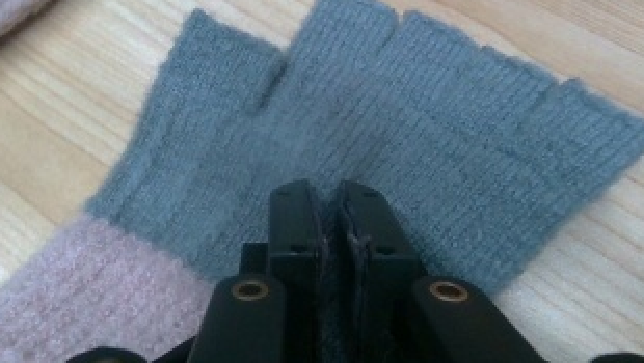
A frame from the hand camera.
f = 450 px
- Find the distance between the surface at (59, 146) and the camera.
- approximately 12.1 centimeters
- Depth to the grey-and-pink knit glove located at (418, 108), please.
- approximately 11.3 centimeters
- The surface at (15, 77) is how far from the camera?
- approximately 12.8 centimeters
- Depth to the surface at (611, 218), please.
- approximately 12.7 centimeters
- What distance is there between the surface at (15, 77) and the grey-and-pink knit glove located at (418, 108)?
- approximately 11.7 centimeters
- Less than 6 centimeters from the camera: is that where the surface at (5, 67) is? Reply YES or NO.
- NO
